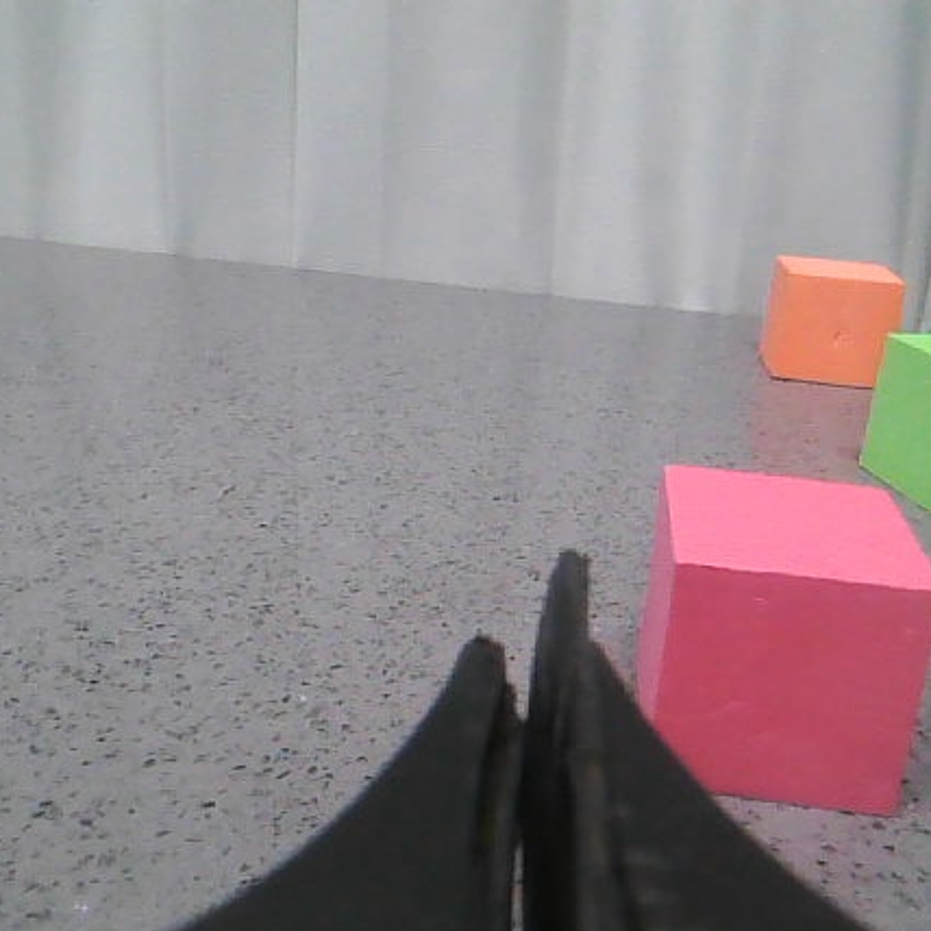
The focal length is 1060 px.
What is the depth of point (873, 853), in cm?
24.3
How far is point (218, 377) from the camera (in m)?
0.515
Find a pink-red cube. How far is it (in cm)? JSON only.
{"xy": [786, 631], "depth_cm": 24.0}
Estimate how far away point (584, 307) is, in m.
0.733
